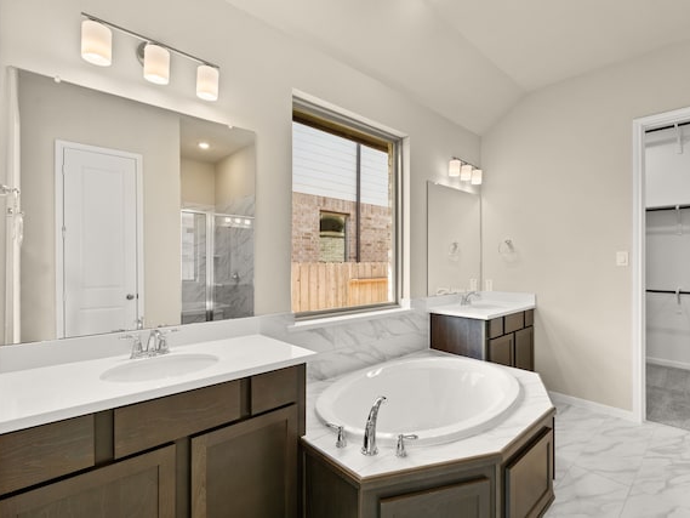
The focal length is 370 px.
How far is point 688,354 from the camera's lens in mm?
3873

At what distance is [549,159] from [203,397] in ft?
10.8

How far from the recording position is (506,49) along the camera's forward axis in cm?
273

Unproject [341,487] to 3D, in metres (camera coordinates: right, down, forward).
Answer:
(-0.01, 0.84, 1.37)

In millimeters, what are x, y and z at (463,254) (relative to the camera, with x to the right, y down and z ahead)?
(1105, -45, 3430)

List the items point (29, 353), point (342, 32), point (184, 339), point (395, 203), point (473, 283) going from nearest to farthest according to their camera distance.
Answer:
point (29, 353), point (184, 339), point (342, 32), point (395, 203), point (473, 283)

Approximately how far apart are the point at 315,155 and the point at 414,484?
1959 mm

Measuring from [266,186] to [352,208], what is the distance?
0.82 meters

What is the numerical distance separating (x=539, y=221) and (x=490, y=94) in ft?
3.92

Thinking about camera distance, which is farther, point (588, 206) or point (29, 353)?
point (588, 206)

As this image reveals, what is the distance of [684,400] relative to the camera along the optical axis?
3110 millimetres

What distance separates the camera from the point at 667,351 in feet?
13.1

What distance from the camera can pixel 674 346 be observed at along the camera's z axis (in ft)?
13.0

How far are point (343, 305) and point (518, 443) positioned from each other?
4.51 feet

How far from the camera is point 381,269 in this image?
2874 mm

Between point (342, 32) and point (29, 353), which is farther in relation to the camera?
point (342, 32)

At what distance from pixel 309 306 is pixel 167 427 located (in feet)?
4.16

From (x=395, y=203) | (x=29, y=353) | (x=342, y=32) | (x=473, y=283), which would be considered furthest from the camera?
(x=473, y=283)

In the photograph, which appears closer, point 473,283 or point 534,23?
point 534,23

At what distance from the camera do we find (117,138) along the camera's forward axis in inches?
63.2

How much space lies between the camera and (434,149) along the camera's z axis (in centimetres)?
314

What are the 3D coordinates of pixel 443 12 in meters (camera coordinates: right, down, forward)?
(0.62, -1.56, 2.34)

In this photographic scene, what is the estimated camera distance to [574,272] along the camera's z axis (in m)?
3.08
